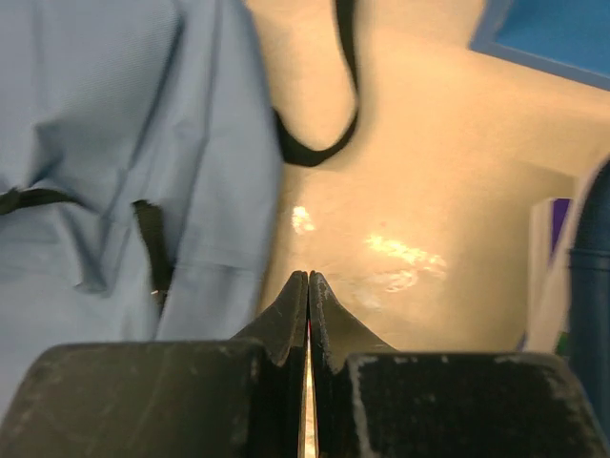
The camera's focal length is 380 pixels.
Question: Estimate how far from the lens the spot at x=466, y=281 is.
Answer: About 23.5 centimeters.

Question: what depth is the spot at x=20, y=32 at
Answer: About 22.8 centimeters.

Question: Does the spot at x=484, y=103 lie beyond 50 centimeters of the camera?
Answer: No.

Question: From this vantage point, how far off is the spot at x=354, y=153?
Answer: About 25.3 centimeters.

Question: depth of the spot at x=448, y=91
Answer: About 24.8 centimeters.

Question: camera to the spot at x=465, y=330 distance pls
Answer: About 23.2 centimeters.

